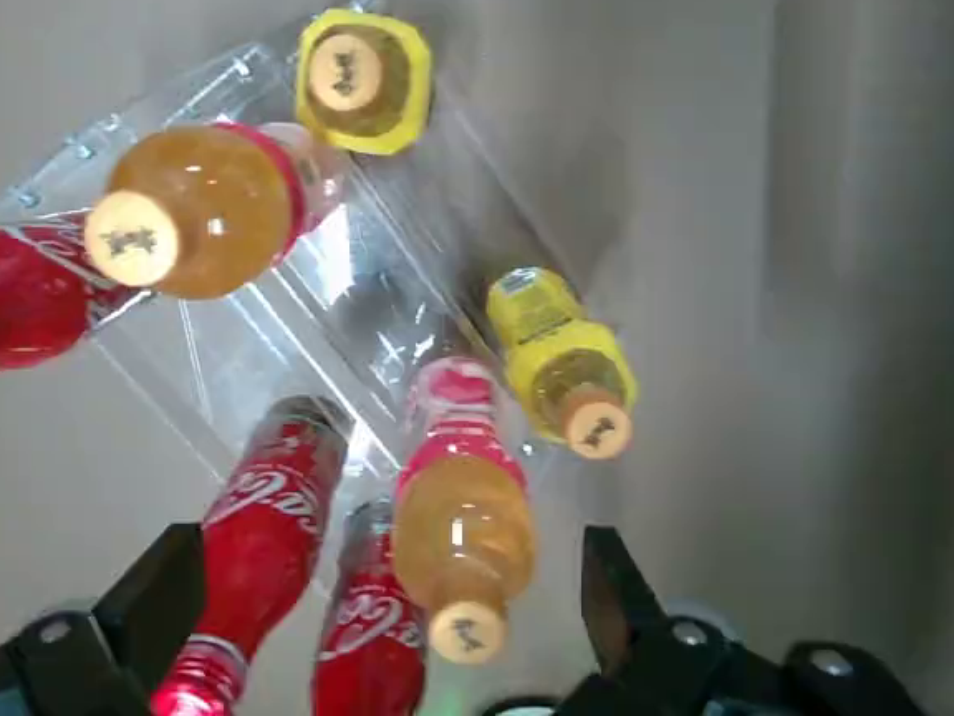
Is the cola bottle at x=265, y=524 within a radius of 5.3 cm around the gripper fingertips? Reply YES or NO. NO
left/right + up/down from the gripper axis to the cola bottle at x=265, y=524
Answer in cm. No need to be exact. Move the gripper 6 cm left and 4 cm down.
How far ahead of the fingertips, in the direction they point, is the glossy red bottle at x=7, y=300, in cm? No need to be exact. I'd say 5 cm.
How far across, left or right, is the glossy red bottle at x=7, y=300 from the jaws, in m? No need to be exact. About 0.13 m left.
